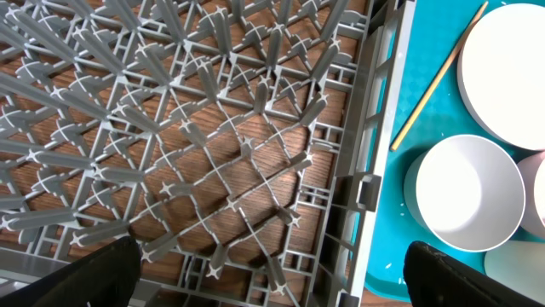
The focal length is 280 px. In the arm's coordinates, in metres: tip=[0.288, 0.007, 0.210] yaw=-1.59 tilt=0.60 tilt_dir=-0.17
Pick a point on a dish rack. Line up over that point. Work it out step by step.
Dish rack: pixel (128, 50)
Where the gripper would land: (252, 211)
Gap right in the picture ≈ -0.138 m
Gap up in the picture ≈ 0.172 m
Picture right, in the arm's axes = (cos(yaw), sin(yaw)) = (cos(-1.59), sin(-1.59)) = (-0.019, -1.000)
Picture up, in the arm's axes = (-sin(yaw), cos(yaw)) = (1.000, -0.019)
Move = gap right × picture right + gap up × picture up = -0.138 × (-0.019, -1.000) + 0.172 × (1.000, -0.019) = (0.175, 0.135) m
New position = tip + move = (0.288, 0.007) + (0.175, 0.135) = (0.463, 0.142) m
Distance to move = √(0.175² + 0.135²) = 0.221 m
Lined up before moving (within 0.02 m)? 0.221 ≥ 0.02, so no
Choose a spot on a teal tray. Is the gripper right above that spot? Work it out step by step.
Teal tray: pixel (444, 17)
Where the gripper would land: (252, 211)
Gap right in the picture ≈ 0.244 m
Gap up in the picture ≈ 0.247 m
Picture right, in the arm's axes = (cos(yaw), sin(yaw)) = (cos(-1.59), sin(-1.59)) = (-0.019, -1.000)
Picture up, in the arm's axes = (-sin(yaw), cos(yaw)) = (1.000, -0.019)
Move = gap right × picture right + gap up × picture up = 0.244 × (-0.019, -1.000) + 0.247 × (1.000, -0.019) = (0.242, -0.249) m
New position = tip + move = (0.288, 0.007) + (0.242, -0.249) = (0.530, -0.242) m
Distance to move = √(0.242² + (-0.249)²) = 0.347 m
Lined up (within 0.02 m)? 0.347 ≥ 0.02, so no
